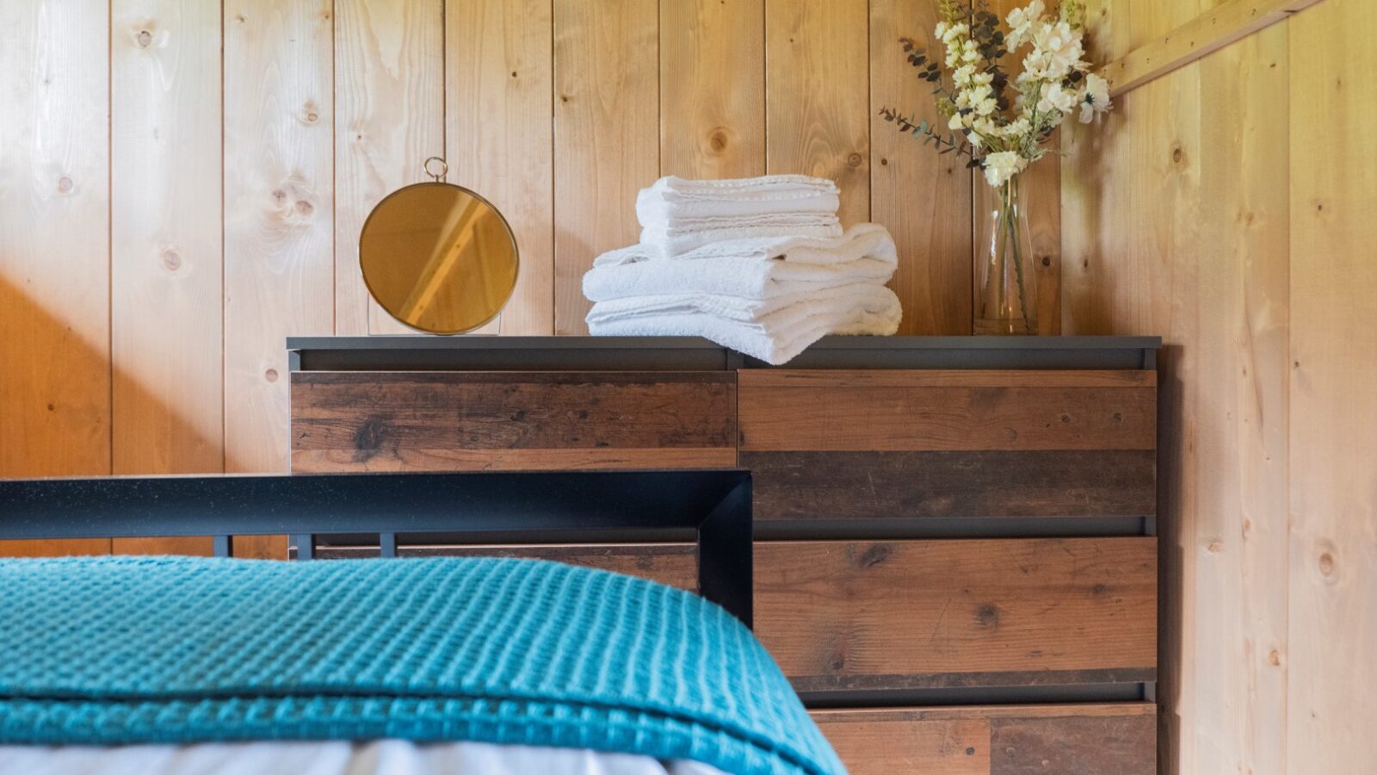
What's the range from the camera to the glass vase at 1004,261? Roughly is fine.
216 centimeters

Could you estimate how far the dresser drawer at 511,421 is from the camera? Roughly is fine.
185 centimeters

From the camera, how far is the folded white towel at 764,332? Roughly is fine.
182 centimeters

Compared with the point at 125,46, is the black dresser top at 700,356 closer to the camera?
yes

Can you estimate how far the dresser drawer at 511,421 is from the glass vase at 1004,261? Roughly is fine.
91 centimeters

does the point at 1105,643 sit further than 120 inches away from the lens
no

